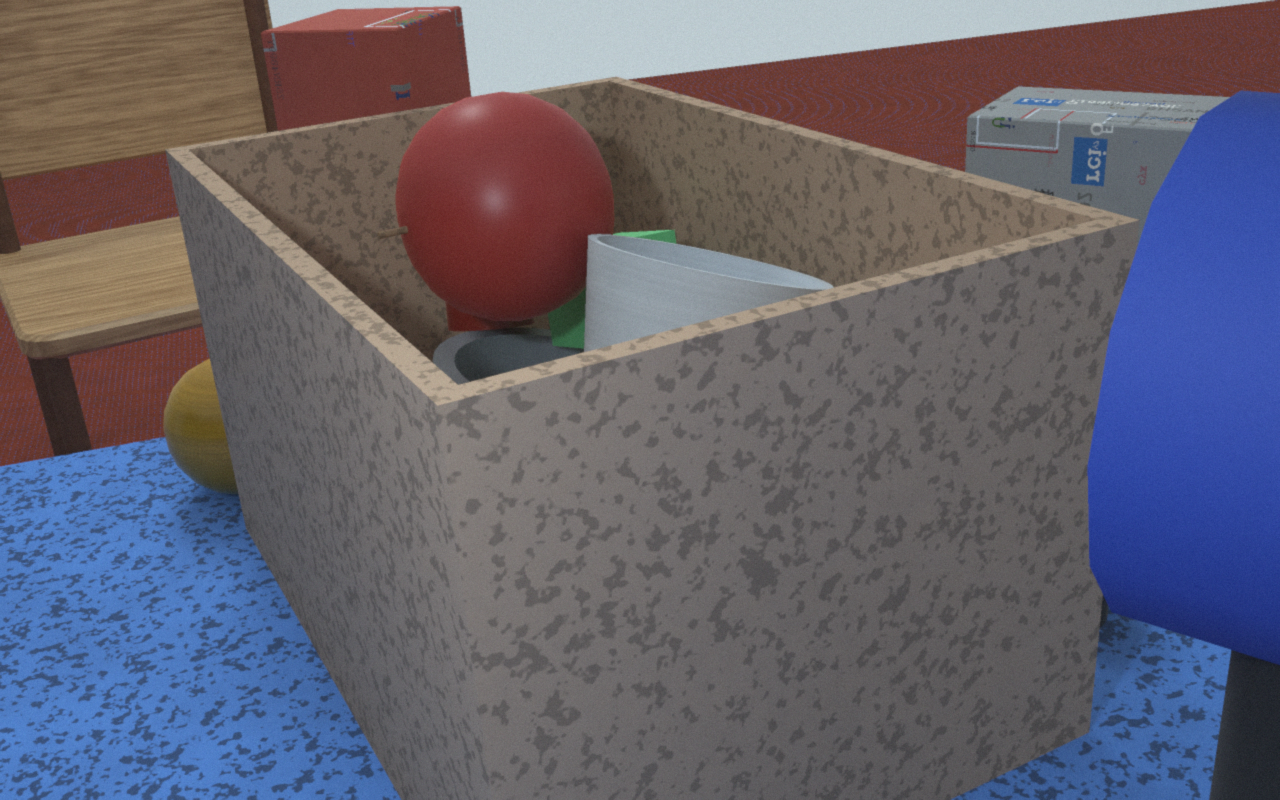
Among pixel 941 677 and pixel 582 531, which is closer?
pixel 582 531

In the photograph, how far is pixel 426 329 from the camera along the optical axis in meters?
0.58

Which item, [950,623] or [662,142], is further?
[662,142]

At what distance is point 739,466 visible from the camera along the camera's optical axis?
30.8 centimetres

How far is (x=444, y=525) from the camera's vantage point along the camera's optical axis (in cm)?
28.2

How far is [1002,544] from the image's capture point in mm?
364

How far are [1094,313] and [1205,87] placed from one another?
4485 millimetres

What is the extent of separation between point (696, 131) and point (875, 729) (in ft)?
0.86

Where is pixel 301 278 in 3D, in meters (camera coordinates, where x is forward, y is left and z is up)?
(0.347, 0.090, 0.032)

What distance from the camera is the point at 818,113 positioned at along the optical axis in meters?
4.35

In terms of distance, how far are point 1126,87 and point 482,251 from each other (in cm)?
445.9

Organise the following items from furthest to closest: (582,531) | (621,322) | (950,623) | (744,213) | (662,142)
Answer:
(662,142) > (744,213) > (621,322) > (950,623) > (582,531)

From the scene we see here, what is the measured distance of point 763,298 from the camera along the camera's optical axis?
395mm

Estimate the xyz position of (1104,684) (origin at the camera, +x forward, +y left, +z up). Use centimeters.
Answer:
(43.8, -15.7, -9.6)

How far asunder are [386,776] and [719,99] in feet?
14.53

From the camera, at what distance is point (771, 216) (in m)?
0.49

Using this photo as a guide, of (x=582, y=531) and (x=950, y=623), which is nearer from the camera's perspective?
(x=582, y=531)

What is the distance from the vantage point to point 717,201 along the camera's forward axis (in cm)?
52.4

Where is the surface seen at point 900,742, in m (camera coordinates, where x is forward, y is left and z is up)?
(0.372, -0.075, -0.098)

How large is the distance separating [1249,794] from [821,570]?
0.451 ft

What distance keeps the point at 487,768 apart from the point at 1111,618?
269 mm

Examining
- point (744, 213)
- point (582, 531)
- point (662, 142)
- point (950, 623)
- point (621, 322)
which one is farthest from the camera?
point (662, 142)

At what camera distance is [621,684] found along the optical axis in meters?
0.31
